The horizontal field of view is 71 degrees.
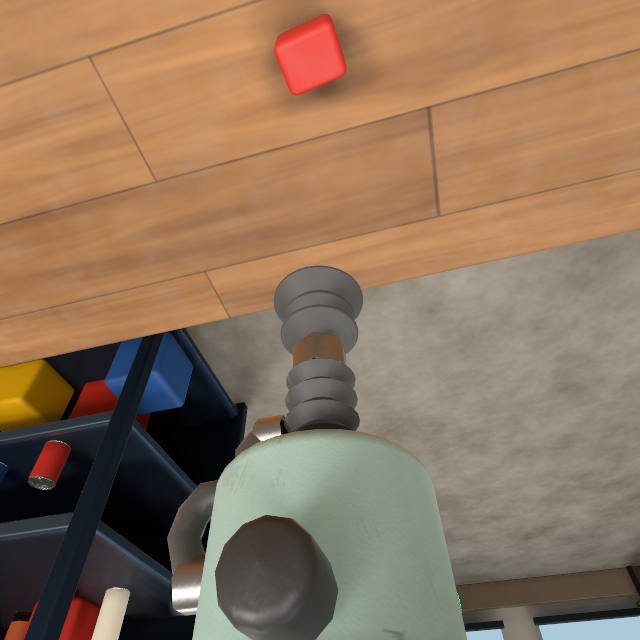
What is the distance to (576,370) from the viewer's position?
2062mm

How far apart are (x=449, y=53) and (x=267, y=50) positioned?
187mm

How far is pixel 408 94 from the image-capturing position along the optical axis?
0.49 m

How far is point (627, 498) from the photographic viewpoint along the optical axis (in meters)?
2.94

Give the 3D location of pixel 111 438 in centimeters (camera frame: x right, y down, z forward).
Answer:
(-55.5, 31.6, 119.0)

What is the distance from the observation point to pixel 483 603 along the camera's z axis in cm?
385.4

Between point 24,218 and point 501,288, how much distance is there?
1581mm

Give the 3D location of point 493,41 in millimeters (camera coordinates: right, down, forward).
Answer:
(177, -283, 455)

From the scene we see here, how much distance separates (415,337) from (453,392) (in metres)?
0.44

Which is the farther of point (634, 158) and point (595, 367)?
point (595, 367)

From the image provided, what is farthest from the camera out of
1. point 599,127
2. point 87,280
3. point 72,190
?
point 87,280

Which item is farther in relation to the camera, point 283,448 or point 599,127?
point 599,127

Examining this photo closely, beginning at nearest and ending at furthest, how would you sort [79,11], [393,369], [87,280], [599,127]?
[79,11] < [599,127] < [87,280] < [393,369]

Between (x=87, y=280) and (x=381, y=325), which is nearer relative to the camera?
(x=87, y=280)

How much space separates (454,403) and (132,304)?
1.86 metres

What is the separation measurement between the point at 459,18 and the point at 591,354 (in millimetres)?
1938

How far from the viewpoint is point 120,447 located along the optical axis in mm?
1194

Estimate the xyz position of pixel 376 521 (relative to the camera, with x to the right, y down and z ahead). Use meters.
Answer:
(0.008, 0.028, 0.061)

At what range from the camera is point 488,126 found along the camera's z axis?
51.1 centimetres

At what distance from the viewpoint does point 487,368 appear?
204.1 cm

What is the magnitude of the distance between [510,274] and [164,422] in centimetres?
166.7

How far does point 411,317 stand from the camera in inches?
71.67

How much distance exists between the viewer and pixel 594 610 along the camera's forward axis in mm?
3774
